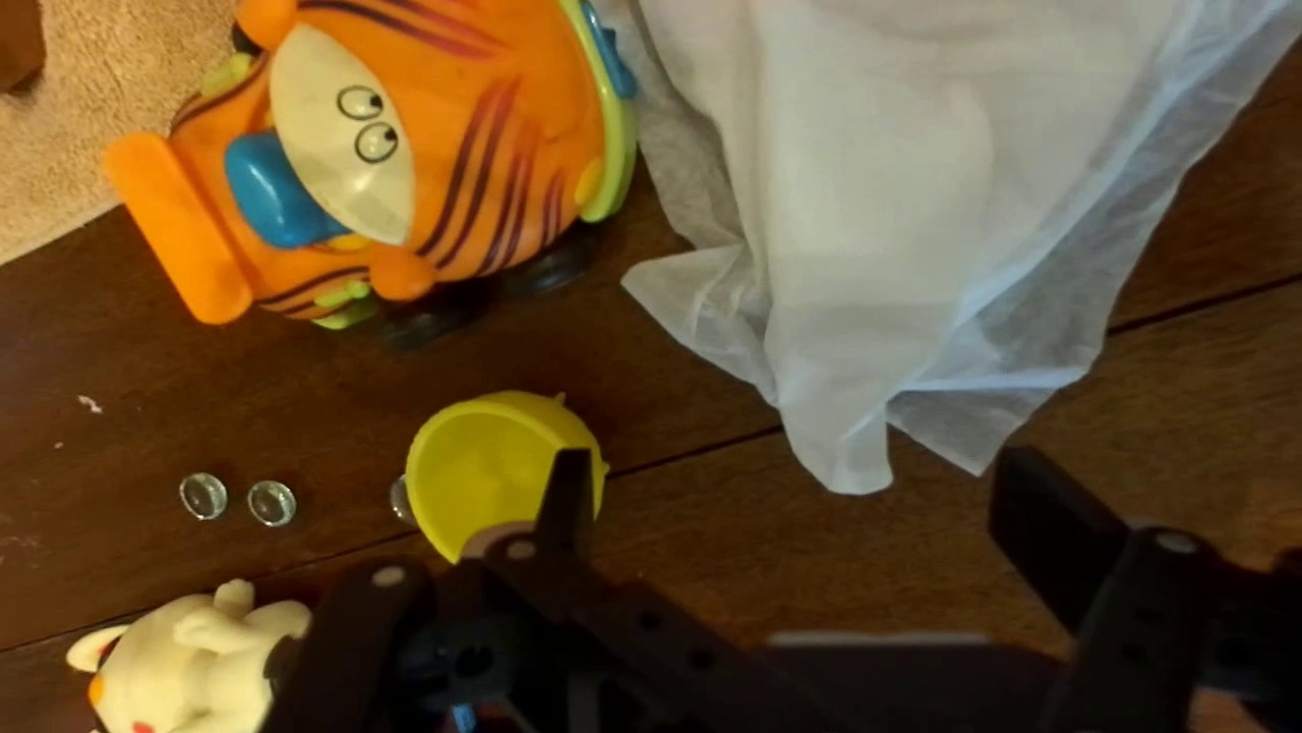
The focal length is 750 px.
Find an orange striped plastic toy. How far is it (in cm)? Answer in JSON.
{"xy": [460, 133], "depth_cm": 16.5}
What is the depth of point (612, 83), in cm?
18.5
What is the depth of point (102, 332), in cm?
29.1
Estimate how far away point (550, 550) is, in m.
0.12
